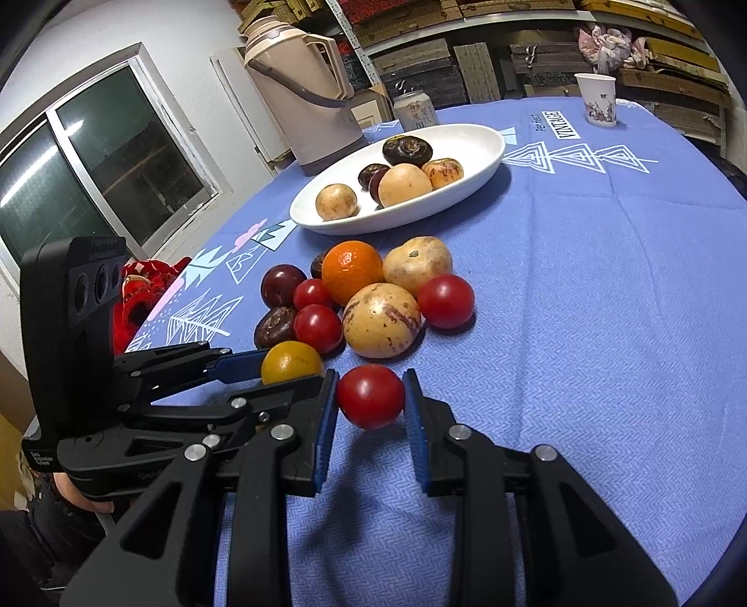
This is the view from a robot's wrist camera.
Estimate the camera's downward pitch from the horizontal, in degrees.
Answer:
40 degrees
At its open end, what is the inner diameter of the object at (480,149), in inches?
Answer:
10 inches
